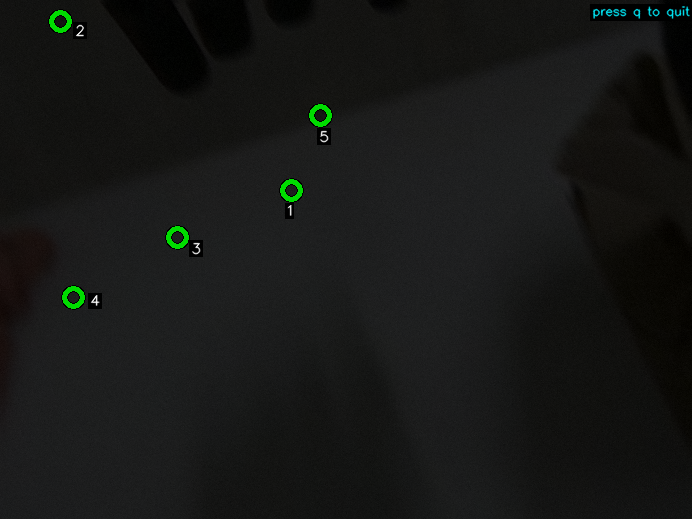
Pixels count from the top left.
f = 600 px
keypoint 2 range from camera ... 56 centimetres
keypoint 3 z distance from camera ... 50 centimetres
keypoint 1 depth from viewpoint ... 53 centimetres
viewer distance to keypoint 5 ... 66 centimetres
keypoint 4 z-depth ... 46 centimetres
